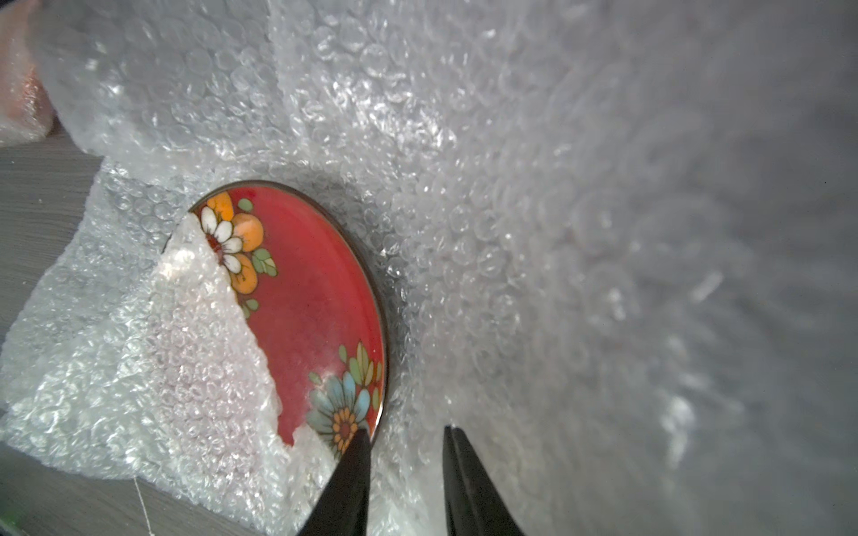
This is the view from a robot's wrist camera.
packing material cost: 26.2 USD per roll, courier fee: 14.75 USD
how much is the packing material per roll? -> 26.2 USD
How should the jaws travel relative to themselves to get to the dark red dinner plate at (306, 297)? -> Left: 5.7 centimeters, up: 0.9 centimeters and forward: 6.6 centimeters.
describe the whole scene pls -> A wrist camera looks down at a large sheet of clear bubble wrap on a dark grey surface, with a red floral plate partly covered by a fold of it. Two dark gripper fingers poke in at the bottom, and something orange-pink under plastic sits in the top left corner. The right side of the wrap is blurry and darker.
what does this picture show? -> A round red plate with painted flowers, partly wrapped in clear bubble wrap, with dark gripper fingers at the bottom edge.
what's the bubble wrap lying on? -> The bubble wrap is lying on a dark grey surface that looks like wood grain.
